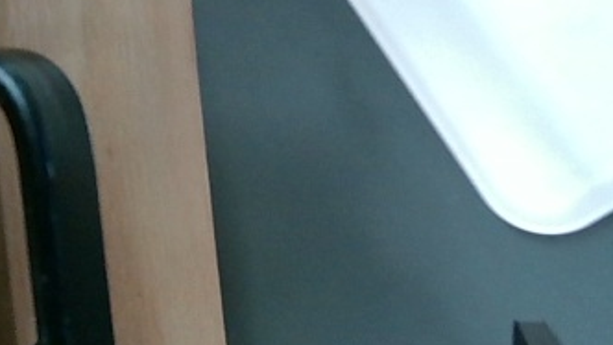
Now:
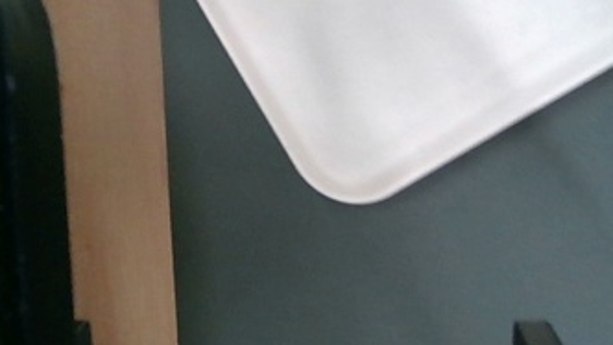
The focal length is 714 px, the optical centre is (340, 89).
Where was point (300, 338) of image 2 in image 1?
out of view
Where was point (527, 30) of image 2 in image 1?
out of view
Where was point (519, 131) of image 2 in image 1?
out of view
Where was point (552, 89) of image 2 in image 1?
out of view
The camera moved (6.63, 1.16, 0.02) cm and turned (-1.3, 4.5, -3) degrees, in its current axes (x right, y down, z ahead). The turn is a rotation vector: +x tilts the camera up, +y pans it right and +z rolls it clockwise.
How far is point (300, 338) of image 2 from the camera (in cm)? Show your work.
Match in image 1: out of view, so can't triangulate
Depth by eye ≈ 38.5 cm
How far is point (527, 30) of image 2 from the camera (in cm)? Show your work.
Match in image 1: out of view, so can't triangulate
Depth by eye ≈ 34.3 cm
